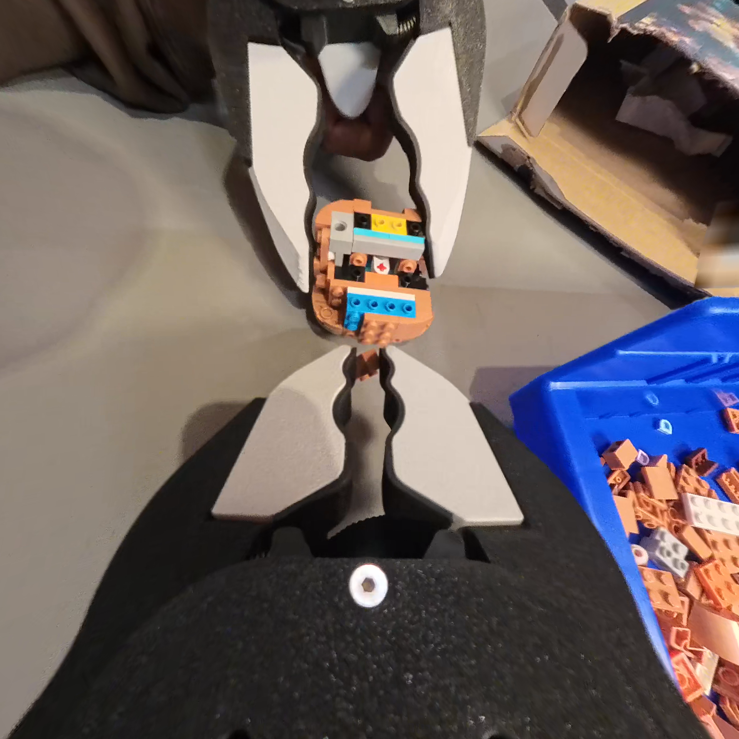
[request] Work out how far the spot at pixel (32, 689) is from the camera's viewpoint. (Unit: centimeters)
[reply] 10.3 centimeters
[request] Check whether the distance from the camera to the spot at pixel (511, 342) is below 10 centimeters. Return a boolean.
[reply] False
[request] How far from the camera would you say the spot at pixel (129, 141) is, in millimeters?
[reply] 196 millimeters
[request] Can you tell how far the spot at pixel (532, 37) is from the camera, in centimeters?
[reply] 38.1 centimeters
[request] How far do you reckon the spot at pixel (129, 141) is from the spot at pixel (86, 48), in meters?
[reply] 0.055 meters
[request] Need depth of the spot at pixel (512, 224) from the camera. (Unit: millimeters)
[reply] 244 millimeters
